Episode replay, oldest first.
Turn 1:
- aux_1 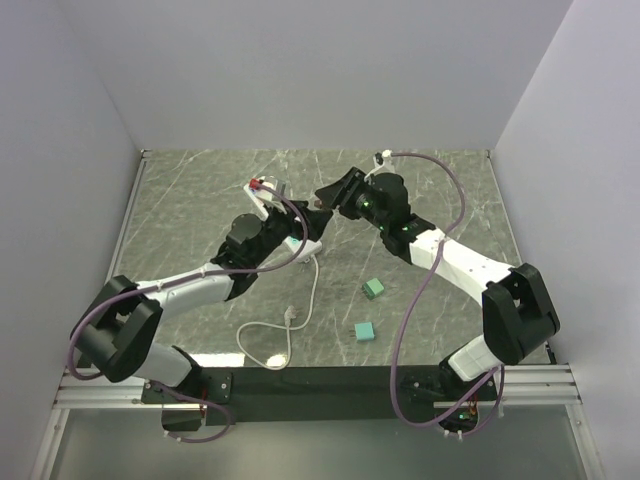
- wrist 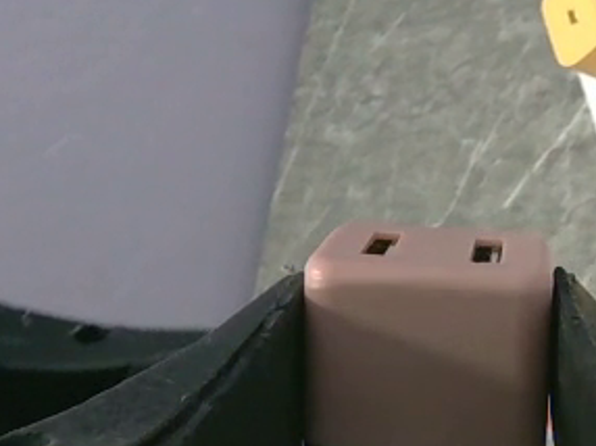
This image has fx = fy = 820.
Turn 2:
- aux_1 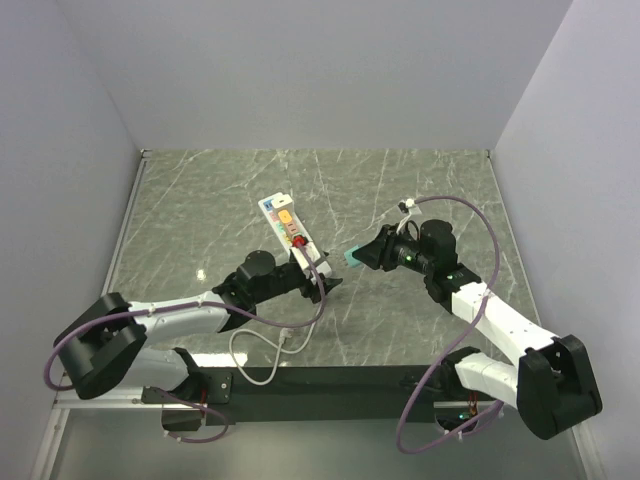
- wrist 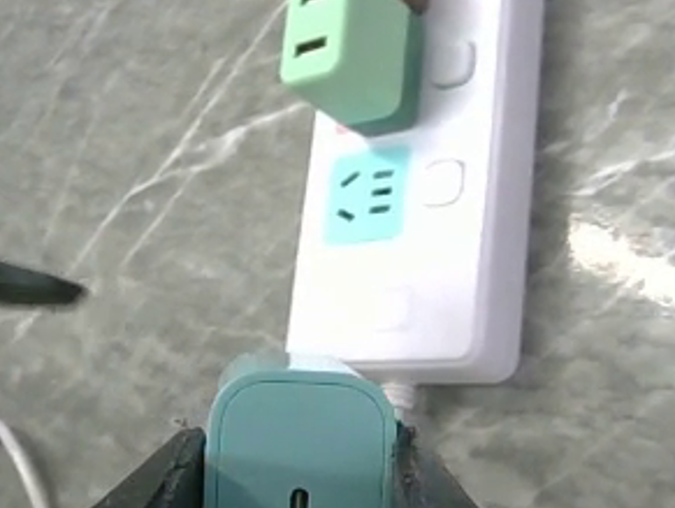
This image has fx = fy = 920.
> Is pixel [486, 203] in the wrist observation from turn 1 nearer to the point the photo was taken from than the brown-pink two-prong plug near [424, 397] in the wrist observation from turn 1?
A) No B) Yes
A) No
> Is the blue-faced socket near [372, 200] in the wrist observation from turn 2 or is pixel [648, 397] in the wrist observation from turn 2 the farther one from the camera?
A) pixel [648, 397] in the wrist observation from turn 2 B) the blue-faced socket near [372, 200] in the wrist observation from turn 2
B) the blue-faced socket near [372, 200] in the wrist observation from turn 2
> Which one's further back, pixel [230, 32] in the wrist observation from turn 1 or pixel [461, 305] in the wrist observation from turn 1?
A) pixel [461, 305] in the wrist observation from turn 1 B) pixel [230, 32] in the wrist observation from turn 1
B) pixel [230, 32] in the wrist observation from turn 1
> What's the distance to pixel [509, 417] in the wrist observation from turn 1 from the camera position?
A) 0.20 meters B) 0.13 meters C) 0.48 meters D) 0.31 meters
B) 0.13 meters
